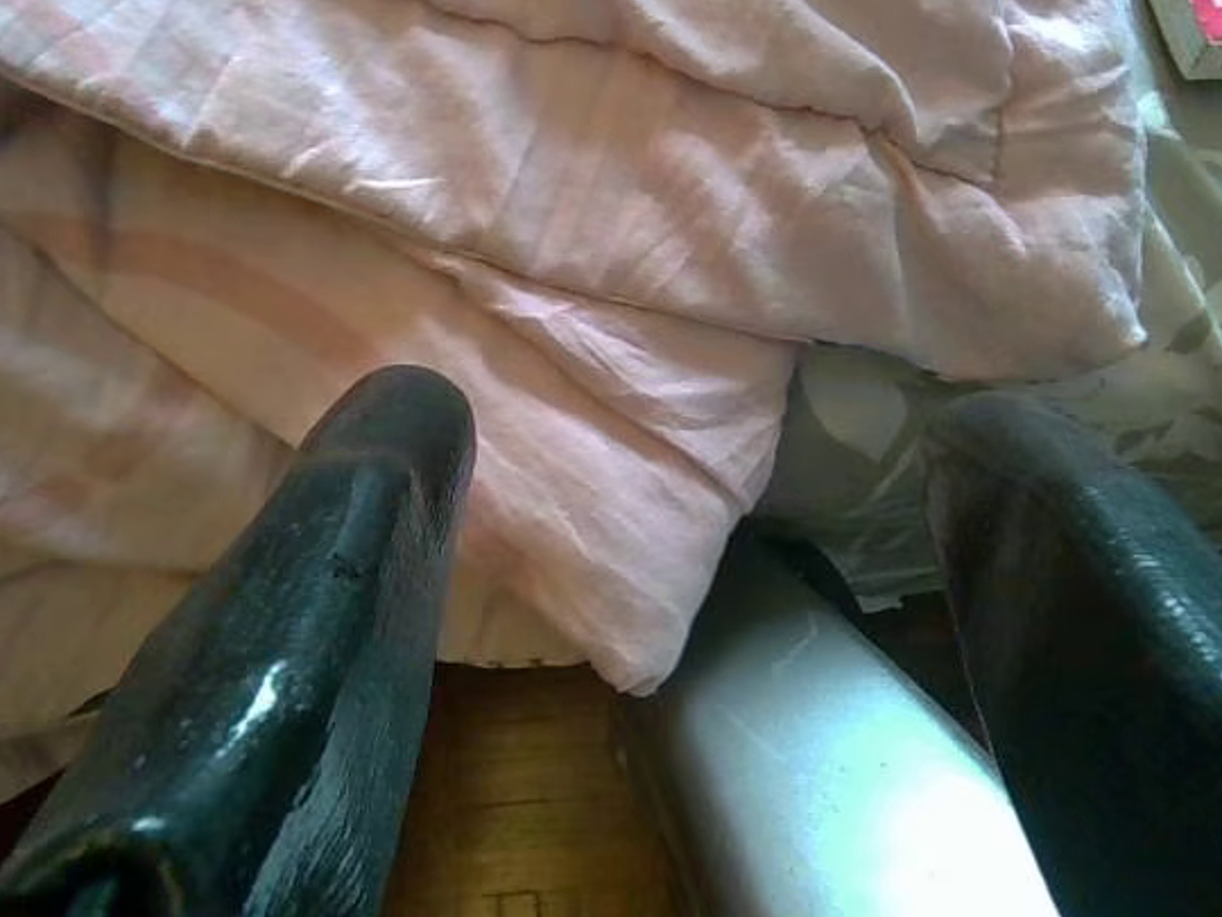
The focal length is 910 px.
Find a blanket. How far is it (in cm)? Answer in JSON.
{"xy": [584, 127], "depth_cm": 20.1}
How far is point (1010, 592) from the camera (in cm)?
8.0
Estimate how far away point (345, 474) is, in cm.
7.1
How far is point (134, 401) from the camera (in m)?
0.204
